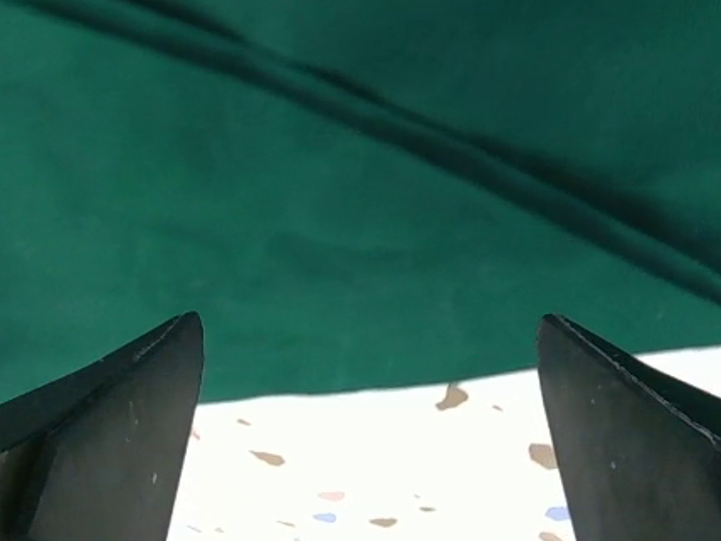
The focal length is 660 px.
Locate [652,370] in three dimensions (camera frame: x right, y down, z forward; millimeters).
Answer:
(48, 16, 108)

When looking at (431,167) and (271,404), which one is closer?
(431,167)

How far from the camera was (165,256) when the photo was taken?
0.635ft

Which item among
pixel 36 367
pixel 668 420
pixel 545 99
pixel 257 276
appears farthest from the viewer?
pixel 36 367

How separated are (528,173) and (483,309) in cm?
4.6

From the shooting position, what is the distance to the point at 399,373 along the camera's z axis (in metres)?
0.208

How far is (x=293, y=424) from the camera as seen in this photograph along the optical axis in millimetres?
284

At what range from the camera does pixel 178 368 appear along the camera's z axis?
13.1 cm

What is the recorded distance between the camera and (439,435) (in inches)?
10.37

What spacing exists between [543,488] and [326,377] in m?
0.118

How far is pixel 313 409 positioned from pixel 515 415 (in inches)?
3.19

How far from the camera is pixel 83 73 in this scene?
16.2 cm

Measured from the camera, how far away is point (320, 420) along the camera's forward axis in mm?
277

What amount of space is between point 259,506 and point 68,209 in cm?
22.2

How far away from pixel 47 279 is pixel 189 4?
0.101 metres

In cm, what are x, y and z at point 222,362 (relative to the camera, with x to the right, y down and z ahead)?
(-4.5, 3.0, 21.8)

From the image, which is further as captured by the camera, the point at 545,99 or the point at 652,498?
the point at 545,99

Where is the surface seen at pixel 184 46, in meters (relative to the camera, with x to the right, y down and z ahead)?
(-0.042, -0.053, 0.155)

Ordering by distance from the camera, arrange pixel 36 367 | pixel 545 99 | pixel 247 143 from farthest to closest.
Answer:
pixel 36 367 > pixel 247 143 > pixel 545 99

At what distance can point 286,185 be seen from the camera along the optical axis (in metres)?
0.179

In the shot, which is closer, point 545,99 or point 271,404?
point 545,99

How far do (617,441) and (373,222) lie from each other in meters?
0.094

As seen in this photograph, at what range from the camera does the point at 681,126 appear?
144mm
